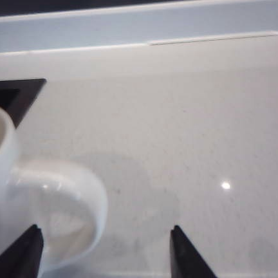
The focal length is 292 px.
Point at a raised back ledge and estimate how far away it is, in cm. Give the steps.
Position in the image: (183, 17)
Opposite edges: (131, 6), (134, 44)
Size in pixels = √((134 − 131)² + (44 − 6)²) = 38 px
Actual size ≈ 5.6 cm
Depth = focal length × actual size / size in pixels = 292 × 5.6 / 38 = 43.0 cm
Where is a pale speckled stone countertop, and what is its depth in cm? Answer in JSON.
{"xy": [215, 136], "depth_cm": 26.3}
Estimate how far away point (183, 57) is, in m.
0.411
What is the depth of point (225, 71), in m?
0.364
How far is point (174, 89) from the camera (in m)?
0.339
